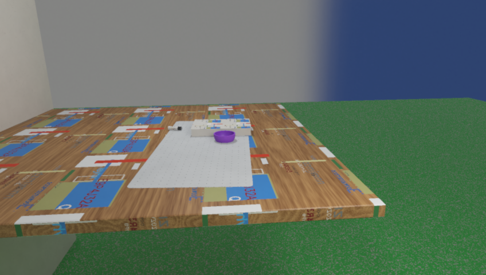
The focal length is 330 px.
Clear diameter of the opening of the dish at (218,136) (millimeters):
63
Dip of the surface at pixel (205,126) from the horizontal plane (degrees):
1
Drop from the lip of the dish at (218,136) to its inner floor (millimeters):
22
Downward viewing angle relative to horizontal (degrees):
17
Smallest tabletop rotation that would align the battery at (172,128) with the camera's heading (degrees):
81
